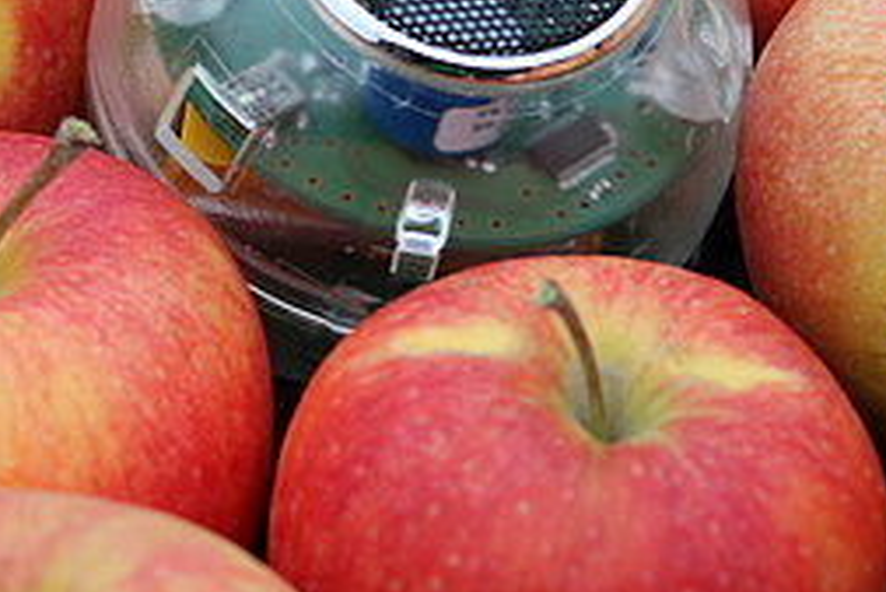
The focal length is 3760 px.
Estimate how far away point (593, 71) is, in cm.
45.5
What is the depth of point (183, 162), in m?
0.471
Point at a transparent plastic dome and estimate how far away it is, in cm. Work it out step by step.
Pixel: (425, 26)
Edge pixels: (96, 26), (747, 26)
Apparent span = 747 − 96 = 651 px
Actual span ≈ 8.0 cm
Depth = focal length × actual span ÷ apparent span = 3760 × 8.0 ÷ 651 = 46.2 cm
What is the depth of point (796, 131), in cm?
47.2
